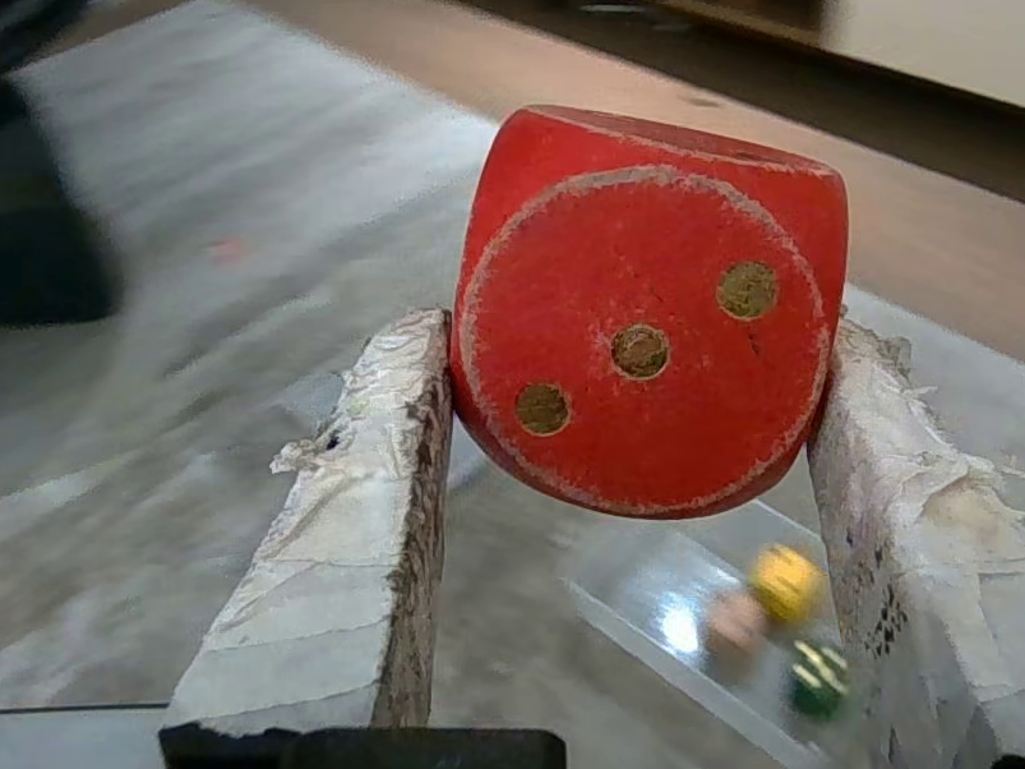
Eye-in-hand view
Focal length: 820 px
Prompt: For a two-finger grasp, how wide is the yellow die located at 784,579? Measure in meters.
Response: 0.063

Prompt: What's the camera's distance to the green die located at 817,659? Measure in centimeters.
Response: 68.4

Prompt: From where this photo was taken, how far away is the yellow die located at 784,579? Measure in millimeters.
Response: 733

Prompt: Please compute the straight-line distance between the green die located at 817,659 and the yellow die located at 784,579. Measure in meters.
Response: 0.076

